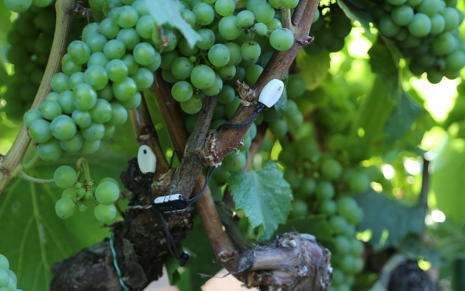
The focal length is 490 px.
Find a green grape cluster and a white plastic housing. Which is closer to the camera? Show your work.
Green grape cluster: at (96, 84), depth ≈ 25.6 cm
White plastic housing: at (271, 92), depth ≈ 29.8 cm
Depths: 25.6 < 29.8
Closer: green grape cluster
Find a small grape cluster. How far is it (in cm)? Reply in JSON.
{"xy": [85, 194], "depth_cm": 28.8}
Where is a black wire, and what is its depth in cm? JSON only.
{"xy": [162, 219], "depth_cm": 34.0}
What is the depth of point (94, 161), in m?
0.415
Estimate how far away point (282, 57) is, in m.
0.307
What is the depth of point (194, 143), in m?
0.319
